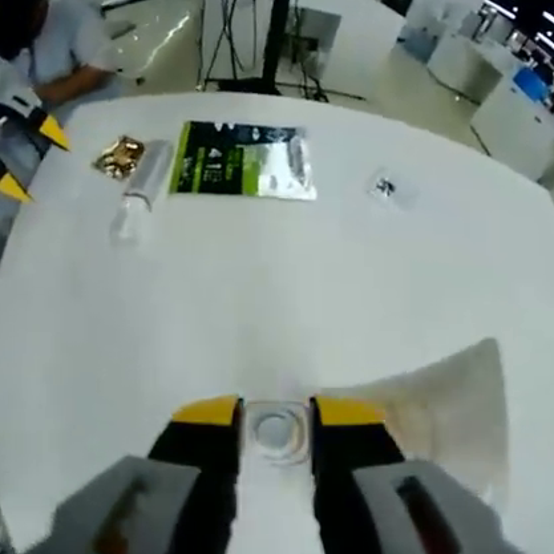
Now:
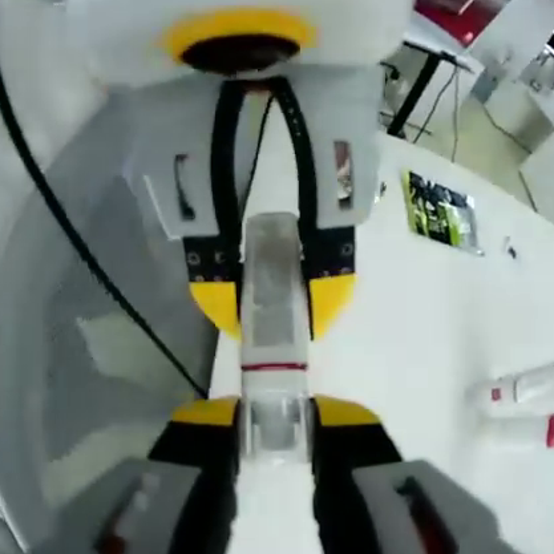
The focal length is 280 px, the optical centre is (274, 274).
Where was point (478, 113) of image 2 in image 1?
[421, 74]
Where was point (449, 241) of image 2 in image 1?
[239, 189]
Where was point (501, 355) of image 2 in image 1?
[351, 344]
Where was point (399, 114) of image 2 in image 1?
[265, 72]
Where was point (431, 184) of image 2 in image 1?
[228, 126]
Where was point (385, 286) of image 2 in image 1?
[115, 266]
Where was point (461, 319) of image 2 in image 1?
[245, 295]
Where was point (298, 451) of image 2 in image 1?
moved
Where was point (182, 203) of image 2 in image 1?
moved
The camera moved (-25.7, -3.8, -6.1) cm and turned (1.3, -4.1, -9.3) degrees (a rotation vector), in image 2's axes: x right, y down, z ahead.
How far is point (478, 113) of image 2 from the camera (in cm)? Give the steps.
Match in image 1: (421, 74)
Lens distortion: too large to triangulate
Depth by eye ≈ 240.7 cm
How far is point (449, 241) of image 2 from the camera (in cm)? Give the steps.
Match in image 1: (239, 189)
Lens distortion: too large to triangulate
Depth by eye ≈ 34.6 cm
